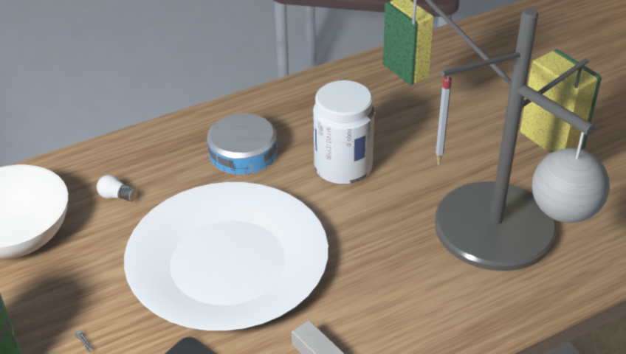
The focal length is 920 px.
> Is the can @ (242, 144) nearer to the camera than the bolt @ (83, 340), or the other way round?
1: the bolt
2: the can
1
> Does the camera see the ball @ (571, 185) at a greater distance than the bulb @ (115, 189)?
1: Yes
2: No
2
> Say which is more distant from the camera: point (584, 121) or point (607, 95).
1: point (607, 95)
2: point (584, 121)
1
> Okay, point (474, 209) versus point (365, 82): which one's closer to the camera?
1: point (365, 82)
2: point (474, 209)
2
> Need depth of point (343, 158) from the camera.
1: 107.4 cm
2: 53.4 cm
1
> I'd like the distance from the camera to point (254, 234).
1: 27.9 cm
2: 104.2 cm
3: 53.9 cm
2
